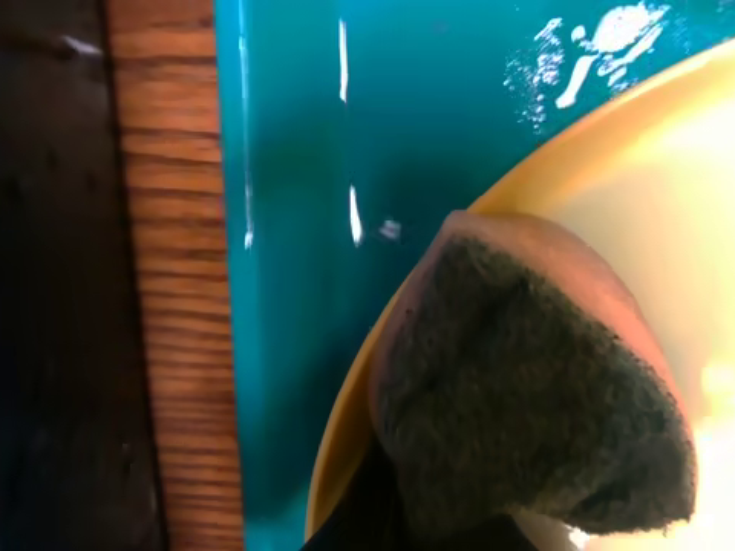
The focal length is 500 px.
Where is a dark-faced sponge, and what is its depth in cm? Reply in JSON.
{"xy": [533, 383], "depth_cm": 7.1}
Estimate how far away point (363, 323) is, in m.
0.097
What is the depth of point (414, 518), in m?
0.068
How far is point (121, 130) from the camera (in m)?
0.091
